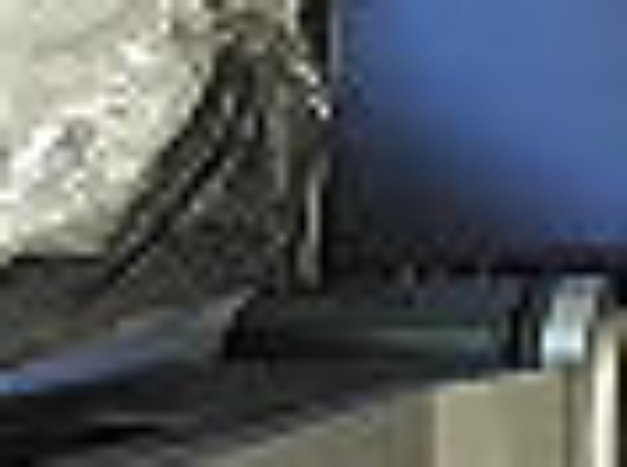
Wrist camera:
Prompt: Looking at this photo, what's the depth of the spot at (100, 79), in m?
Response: approx. 0.298 metres

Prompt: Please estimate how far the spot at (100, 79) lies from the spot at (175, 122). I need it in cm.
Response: approx. 3.6 centimetres

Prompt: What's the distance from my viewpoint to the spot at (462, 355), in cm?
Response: approx. 34.8 centimetres

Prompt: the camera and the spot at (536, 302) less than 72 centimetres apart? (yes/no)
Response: yes

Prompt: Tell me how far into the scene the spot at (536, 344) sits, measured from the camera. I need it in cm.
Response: approx. 33.7 centimetres

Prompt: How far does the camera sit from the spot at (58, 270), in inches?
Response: approx. 12.3 inches

